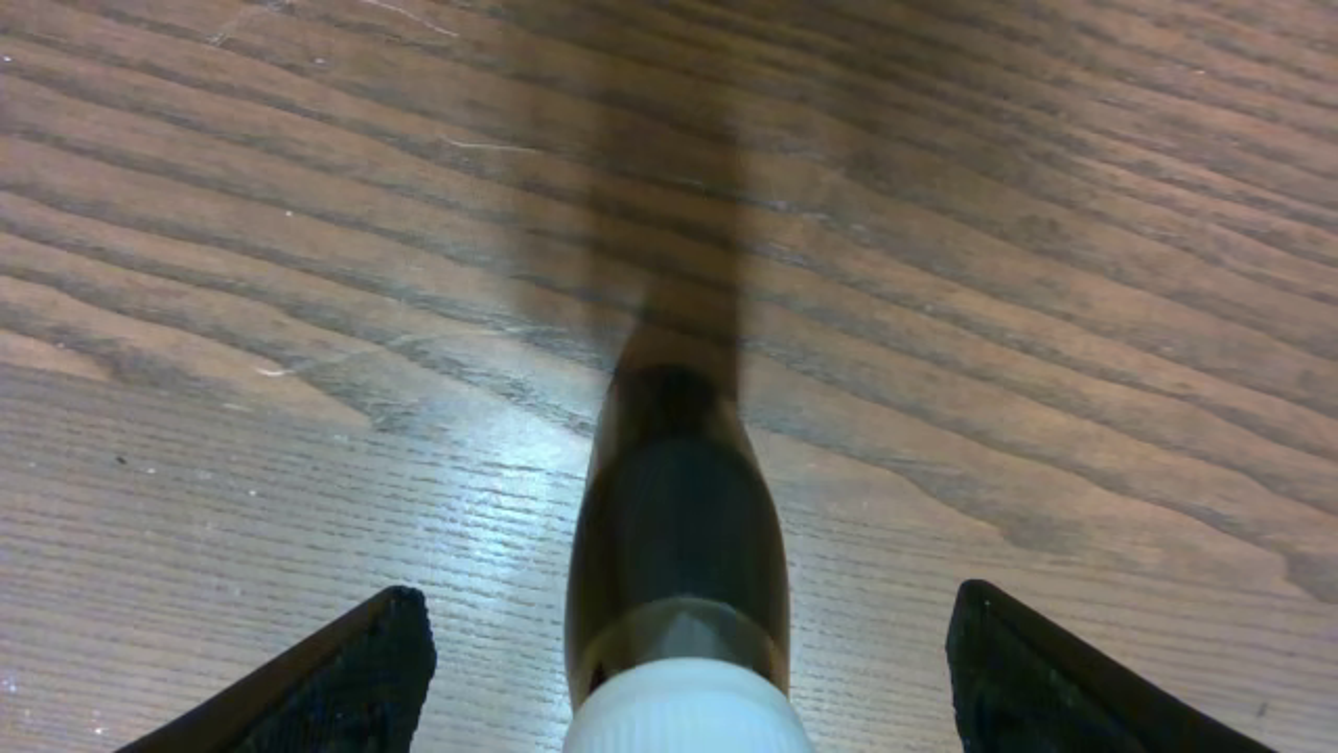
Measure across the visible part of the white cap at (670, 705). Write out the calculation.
True size ≈ 2.2 cm
Endpoints: (582, 705), (789, 705)
Size in pixels = 789 − 582 = 207 px
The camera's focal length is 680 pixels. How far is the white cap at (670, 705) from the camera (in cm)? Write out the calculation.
Distance = focal length × true size / size in pixels = 680 × 2.2 / 207 = 7.2 cm
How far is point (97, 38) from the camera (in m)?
0.140
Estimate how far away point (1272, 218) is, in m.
0.157
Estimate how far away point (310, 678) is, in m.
0.067
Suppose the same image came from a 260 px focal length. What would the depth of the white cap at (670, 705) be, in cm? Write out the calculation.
Distance = focal length × true size / size in pixels = 260 × 2.2 / 207 = 2.8 cm
